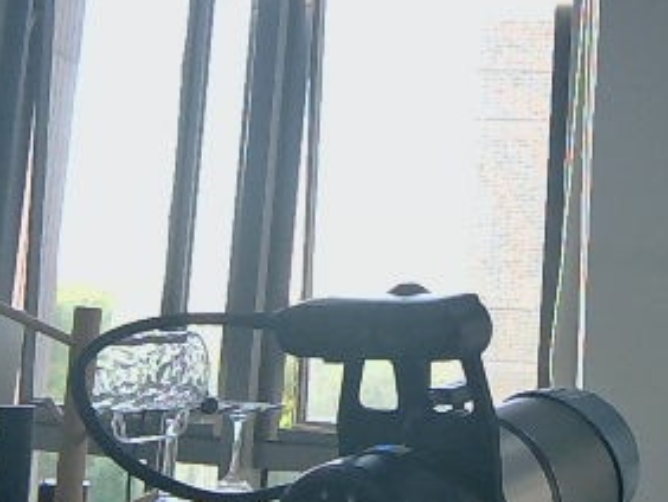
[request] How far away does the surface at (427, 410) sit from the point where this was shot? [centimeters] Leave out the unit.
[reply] 43.3
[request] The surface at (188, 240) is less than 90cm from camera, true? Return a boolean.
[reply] false
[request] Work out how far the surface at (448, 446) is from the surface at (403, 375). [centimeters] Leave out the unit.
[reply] 3.3
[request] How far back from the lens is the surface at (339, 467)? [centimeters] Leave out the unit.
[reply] 41.5
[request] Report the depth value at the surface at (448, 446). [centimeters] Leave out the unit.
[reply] 42.7
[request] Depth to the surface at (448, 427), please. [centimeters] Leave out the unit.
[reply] 42.7
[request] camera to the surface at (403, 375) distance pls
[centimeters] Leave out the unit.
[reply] 43.4
